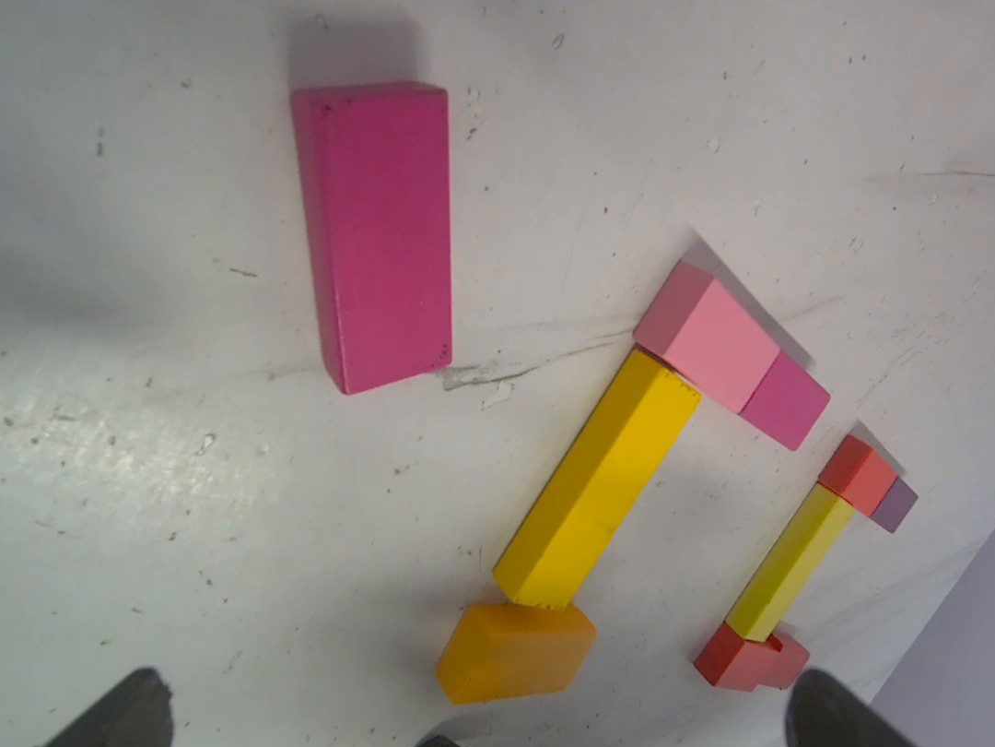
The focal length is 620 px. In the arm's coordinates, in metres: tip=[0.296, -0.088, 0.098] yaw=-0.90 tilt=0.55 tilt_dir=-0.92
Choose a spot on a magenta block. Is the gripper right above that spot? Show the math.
Magenta block: at (378, 238)
Going straight down, the gripper lands at: (314, 427)
Gap right in the image ≈ 0.014 m
Gap up in the image ≈ 0.049 m
Image right, in the arm's axes = (cos(yaw), sin(yaw)) = (cos(-0.90), sin(-0.90)) = (0.622, -0.783)
Image up, in the arm's axes = (-sin(yaw), cos(yaw)) = (0.783, 0.622)
Move = gap right × image right + gap up × image up = 0.014 × (0.622, -0.783) + 0.049 × (0.783, 0.622) = (0.047, 0.020) m
Goal = tip + move = (0.296, -0.088) + (0.047, 0.020) = (0.343, -0.068) m
Distance to move = √(0.047² + 0.020²) = 0.051 m
Lined up (within 0.02 m)? 0.051 ≥ 0.02, so no
